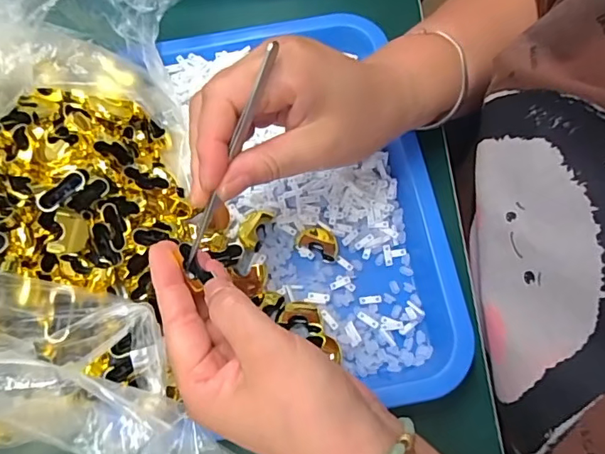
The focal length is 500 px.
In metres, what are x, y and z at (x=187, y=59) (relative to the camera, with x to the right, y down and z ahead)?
(-0.087, -0.127, 0.379)

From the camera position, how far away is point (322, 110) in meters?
0.249

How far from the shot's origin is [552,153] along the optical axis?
0.254 m

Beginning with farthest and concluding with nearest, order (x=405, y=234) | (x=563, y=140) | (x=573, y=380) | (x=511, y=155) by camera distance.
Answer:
(x=405, y=234) > (x=511, y=155) > (x=563, y=140) > (x=573, y=380)

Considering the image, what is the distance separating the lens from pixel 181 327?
0.252m

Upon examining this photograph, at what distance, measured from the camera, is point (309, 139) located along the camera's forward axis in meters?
0.253

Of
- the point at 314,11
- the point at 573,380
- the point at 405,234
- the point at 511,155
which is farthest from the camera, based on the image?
the point at 314,11

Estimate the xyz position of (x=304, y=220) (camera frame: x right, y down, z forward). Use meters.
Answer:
(0.001, -0.005, 0.345)

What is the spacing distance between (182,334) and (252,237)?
0.327 feet

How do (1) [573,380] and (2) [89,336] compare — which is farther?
(2) [89,336]

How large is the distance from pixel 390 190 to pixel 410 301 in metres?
0.077

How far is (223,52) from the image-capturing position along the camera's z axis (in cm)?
38.1

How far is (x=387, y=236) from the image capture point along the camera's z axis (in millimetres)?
340

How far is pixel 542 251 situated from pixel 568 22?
4.54 inches

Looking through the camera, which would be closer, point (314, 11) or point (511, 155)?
point (511, 155)

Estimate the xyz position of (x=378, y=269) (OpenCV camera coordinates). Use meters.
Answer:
(0.052, 0.029, 0.339)

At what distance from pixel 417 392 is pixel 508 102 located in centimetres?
17.1

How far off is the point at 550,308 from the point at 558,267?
2.1cm

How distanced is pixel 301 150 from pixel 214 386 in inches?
4.82

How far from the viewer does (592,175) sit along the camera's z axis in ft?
0.777

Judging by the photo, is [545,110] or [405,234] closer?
[545,110]

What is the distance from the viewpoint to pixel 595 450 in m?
0.199

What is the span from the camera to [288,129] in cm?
25.6
